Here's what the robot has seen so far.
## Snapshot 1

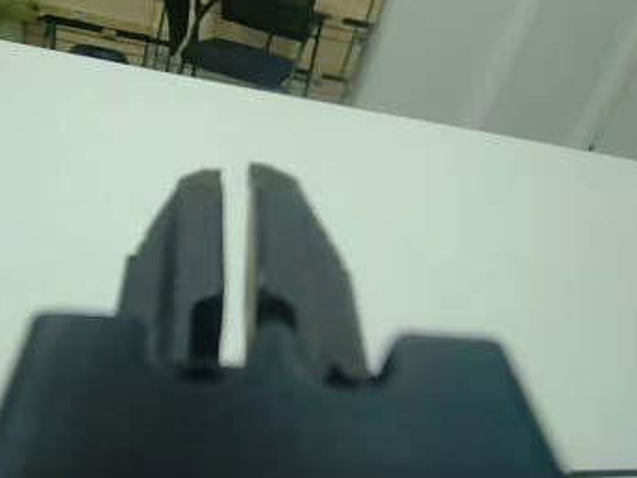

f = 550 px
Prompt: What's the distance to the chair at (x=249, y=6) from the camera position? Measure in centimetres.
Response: 236.6

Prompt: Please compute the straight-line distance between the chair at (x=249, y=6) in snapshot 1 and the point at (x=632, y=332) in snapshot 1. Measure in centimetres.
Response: 231.1

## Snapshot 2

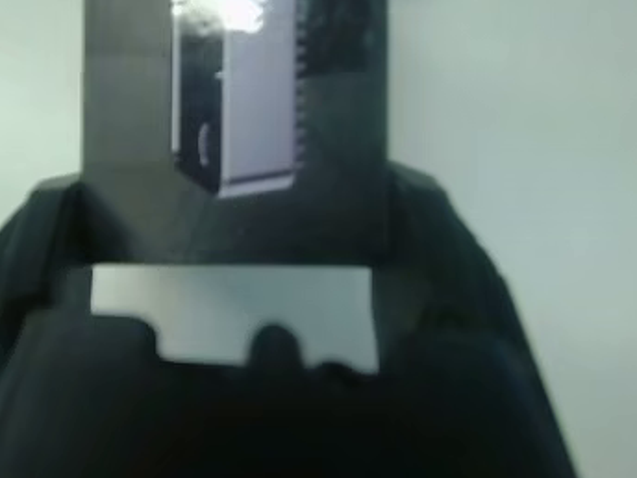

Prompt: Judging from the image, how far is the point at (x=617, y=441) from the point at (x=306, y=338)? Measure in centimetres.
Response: 10.2

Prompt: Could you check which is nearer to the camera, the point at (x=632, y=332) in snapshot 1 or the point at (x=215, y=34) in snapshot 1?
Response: point at (x=632, y=332) in snapshot 1

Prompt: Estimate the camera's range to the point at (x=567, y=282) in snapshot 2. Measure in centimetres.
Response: 18.6

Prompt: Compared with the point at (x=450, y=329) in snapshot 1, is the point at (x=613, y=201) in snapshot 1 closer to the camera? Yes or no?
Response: no

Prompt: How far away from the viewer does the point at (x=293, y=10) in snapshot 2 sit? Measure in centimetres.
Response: 9.5

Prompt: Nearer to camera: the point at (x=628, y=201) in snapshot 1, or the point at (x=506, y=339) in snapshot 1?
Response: point at (x=506, y=339) in snapshot 1

